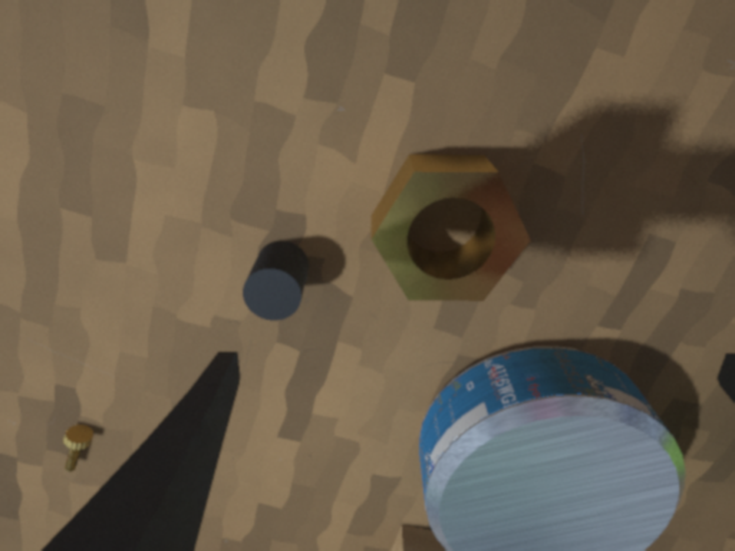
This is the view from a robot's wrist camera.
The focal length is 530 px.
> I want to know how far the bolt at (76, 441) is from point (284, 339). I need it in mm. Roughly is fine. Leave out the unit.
88
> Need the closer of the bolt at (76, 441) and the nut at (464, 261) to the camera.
nut
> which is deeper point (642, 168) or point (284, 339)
point (284, 339)
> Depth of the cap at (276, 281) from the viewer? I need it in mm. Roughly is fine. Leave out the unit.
152
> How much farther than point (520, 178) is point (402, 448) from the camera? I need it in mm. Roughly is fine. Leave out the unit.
47
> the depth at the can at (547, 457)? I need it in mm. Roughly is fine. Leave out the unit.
162
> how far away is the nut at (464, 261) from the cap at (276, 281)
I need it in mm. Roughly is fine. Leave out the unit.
56
